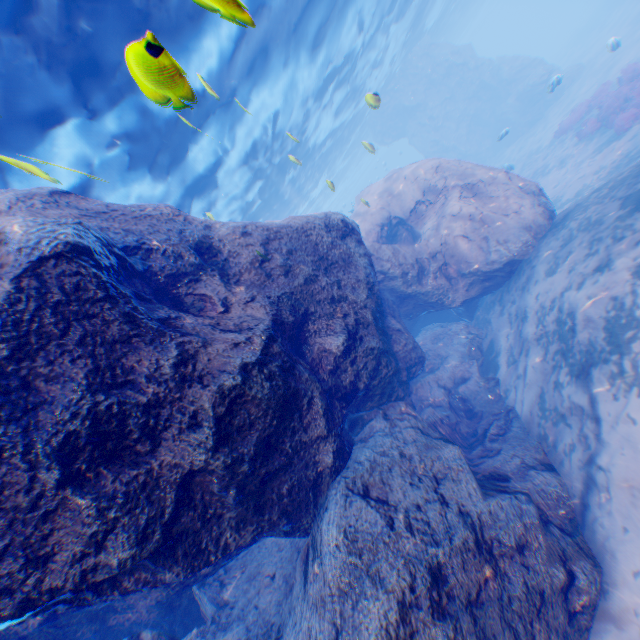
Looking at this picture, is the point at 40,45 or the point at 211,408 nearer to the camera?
the point at 211,408

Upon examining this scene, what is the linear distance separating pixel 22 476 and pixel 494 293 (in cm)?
1172

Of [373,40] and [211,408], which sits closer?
[211,408]

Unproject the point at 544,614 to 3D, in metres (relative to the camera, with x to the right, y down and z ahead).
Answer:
(2.92, 3.83, 4.16)

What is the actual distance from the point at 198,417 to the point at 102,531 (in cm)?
132

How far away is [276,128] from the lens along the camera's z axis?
1698cm

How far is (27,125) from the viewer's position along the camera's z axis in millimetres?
6719

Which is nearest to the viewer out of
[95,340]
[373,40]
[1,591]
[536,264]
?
[1,591]

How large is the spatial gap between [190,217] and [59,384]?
3.98 meters

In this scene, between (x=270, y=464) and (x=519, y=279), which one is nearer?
(x=270, y=464)

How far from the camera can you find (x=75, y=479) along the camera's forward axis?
3.13 metres

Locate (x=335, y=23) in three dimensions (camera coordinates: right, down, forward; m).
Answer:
(0.72, -13.75, 14.84)

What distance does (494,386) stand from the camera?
8.84m

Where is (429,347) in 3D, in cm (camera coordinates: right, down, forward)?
(394, 99, 1152)

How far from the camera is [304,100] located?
17.6 m

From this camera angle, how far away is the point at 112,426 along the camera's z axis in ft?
11.3

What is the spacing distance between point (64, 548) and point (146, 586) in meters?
1.18

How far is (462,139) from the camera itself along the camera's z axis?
31.4 metres

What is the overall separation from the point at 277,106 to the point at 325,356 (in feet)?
47.8

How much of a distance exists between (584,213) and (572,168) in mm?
9439

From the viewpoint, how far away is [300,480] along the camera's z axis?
483cm

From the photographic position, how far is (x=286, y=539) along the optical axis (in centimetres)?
593

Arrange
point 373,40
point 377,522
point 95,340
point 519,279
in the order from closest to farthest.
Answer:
1. point 95,340
2. point 377,522
3. point 519,279
4. point 373,40
